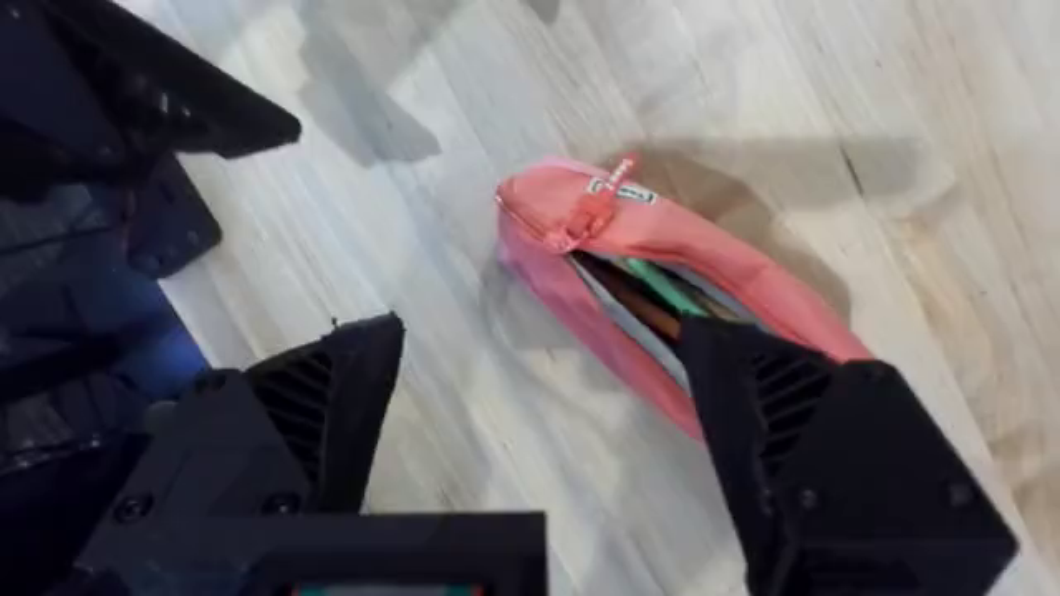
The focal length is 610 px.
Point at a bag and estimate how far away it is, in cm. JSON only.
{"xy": [626, 264], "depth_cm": 29.6}
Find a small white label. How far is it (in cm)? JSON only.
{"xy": [631, 191], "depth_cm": 31.7}
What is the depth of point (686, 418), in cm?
31.6
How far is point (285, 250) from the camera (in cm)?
42.4
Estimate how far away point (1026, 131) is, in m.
0.324
